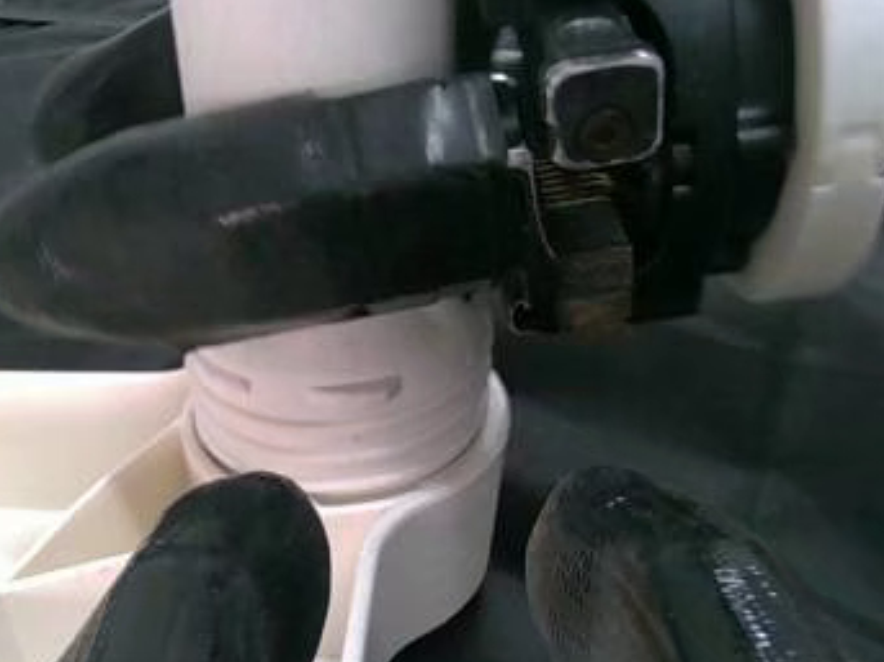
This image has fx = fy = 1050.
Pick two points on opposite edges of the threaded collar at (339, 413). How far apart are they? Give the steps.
Actual span ≈ 5.2 cm
Opposite edges: (183, 443), (489, 385)
Span in pixels = √((489 − 183)² + (443 − 385)²) = 311 px
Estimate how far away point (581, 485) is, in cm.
9.4
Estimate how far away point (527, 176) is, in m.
0.118
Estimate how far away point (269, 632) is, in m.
0.077
